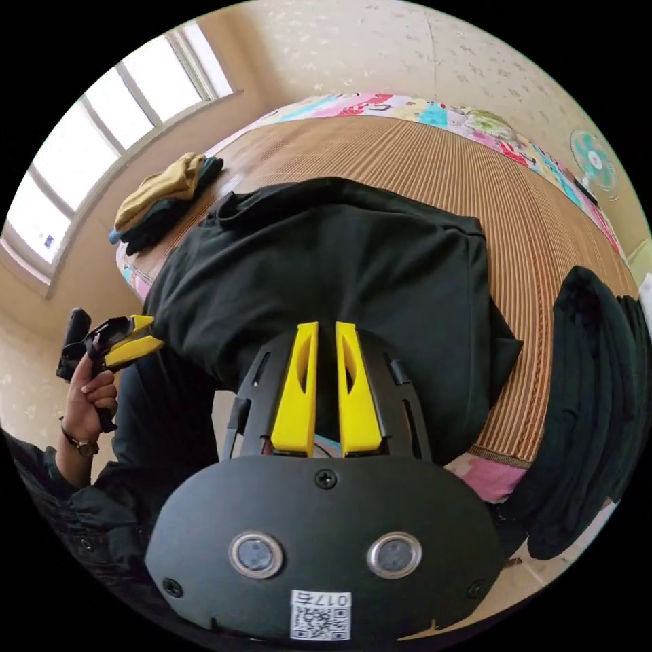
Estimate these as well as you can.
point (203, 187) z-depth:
0.38 m
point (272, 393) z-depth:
0.08 m
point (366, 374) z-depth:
0.08 m
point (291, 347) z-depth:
0.10 m
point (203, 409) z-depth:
0.31 m
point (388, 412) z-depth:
0.07 m
